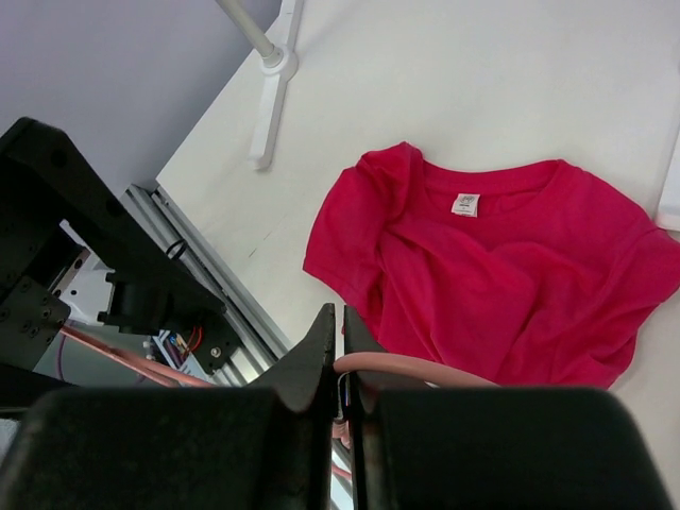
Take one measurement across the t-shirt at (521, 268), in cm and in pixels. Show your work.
Actual size ≈ 34.8 cm
Endpoints: (319, 210), (654, 307)
Size in the image = √((654 - 319)² + (307 - 210)²) = 349 px
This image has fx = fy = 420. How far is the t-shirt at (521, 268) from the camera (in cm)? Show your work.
Distance from the camera = focal length · actual size / size in the image = 420 · 34.8 / 349 = 41.9 cm
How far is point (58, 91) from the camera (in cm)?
60.3
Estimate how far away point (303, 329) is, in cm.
53.7
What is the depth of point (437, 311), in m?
0.410
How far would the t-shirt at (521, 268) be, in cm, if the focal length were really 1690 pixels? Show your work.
Distance from the camera = focal length · actual size / size in the image = 1690 · 34.8 / 349 = 168.5 cm
